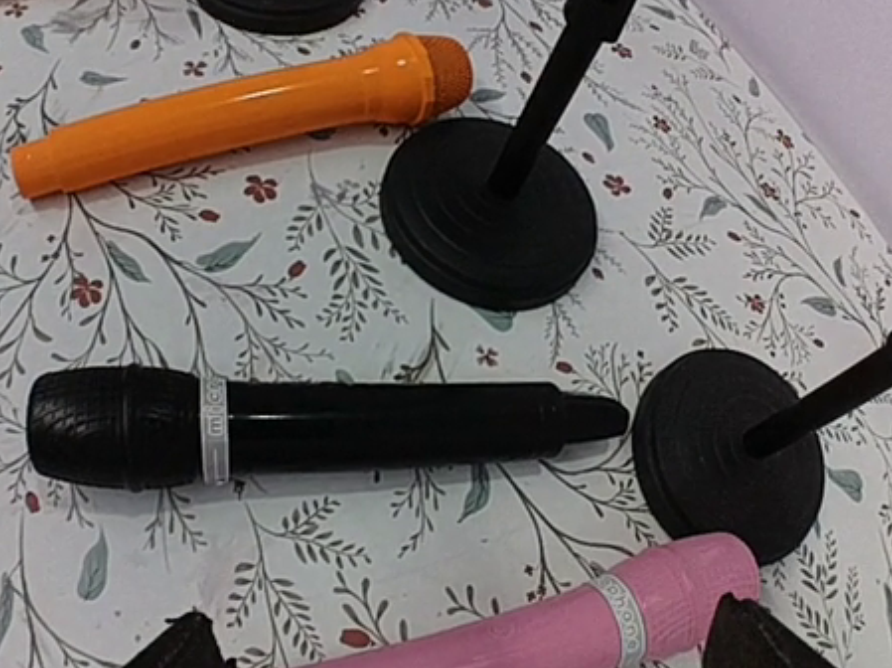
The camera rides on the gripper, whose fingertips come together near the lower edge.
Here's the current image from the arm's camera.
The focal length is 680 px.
What is the remaining forward travel for the fingers to reach the tallest stand seen at <489, 215>? Round it.
=> The approach depth from the fingertips to the tallest stand seen at <489, 215> is about 24 centimeters.
how much distance between gripper fingers and the bright pink microphone seen at <648, 609>
Round it.
=> The separation between the fingertips and the bright pink microphone seen at <648, 609> measures 15 centimeters.
relative position of the orange microphone seen at <410, 78> wrt fingertips in gripper coords
Round it.
=> Expressed in the hand's own frame, the displacement to the orange microphone seen at <410, 78> is 2 centimeters left, 5 centimeters up and 27 centimeters forward.
Would the gripper have to move left or right to meet the tallest stand seen at <489, 215>?
=> Horizontally, the tallest stand seen at <489, 215> is offset from the gripper to the right.
